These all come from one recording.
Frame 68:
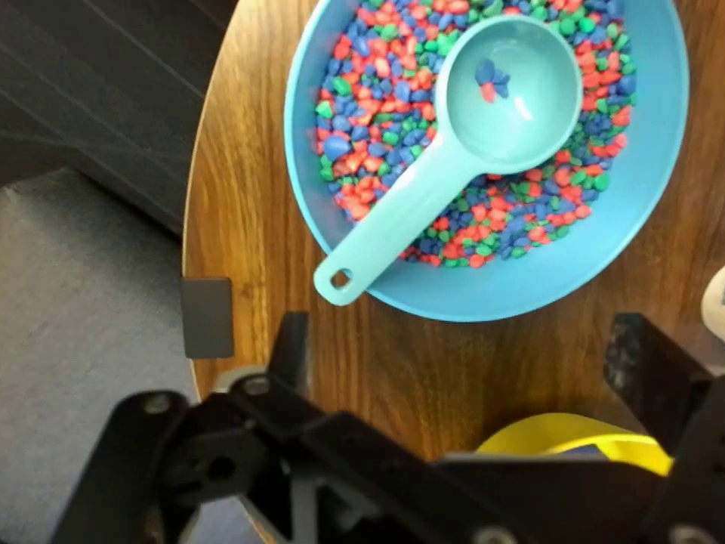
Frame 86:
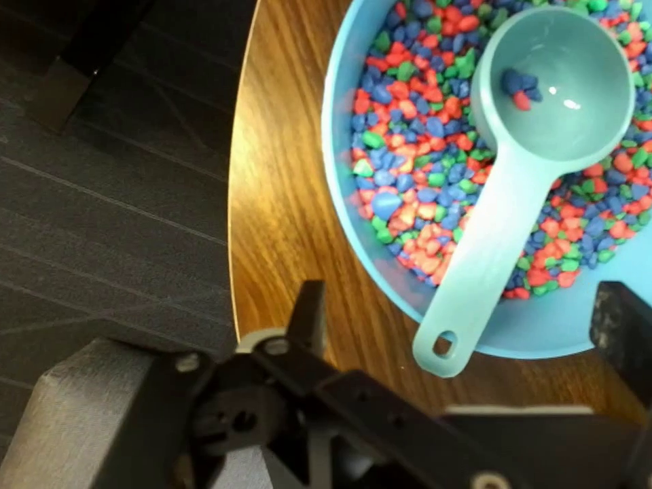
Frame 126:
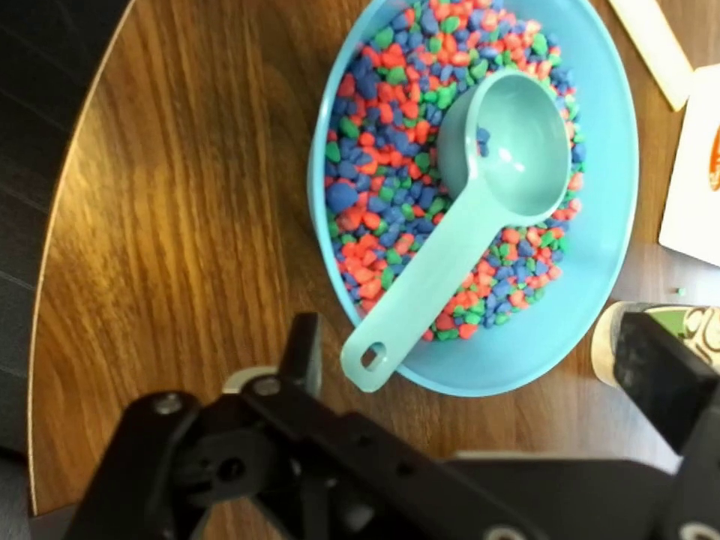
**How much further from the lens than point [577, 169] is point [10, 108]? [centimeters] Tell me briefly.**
76.9 cm.

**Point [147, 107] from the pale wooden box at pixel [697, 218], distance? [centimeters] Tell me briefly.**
That's roughly 36.1 cm.

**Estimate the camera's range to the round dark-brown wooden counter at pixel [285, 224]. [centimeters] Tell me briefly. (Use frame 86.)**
It's roughly 23.3 cm from the lens.

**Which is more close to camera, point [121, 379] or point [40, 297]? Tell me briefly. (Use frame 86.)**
That would be point [121, 379].

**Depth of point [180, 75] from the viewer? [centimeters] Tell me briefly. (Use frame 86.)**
Maybe 118.8 cm.

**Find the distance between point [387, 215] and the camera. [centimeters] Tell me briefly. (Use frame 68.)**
Around 23.6 cm.

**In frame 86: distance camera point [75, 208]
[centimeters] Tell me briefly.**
That's 118.4 cm.

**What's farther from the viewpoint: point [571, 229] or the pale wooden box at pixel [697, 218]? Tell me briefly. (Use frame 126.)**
Farther: the pale wooden box at pixel [697, 218]

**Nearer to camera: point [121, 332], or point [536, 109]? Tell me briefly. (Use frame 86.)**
I'd say point [536, 109].

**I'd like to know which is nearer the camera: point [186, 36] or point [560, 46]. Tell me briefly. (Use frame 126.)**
Looks like point [186, 36].

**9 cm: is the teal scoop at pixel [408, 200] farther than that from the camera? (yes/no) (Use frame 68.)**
Yes.

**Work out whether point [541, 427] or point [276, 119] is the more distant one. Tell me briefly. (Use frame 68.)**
The farther one is point [541, 427].

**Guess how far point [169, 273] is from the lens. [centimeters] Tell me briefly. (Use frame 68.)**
Somewhere near 104.6 cm.

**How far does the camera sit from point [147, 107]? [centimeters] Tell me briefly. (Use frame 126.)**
Close to 20.3 cm.

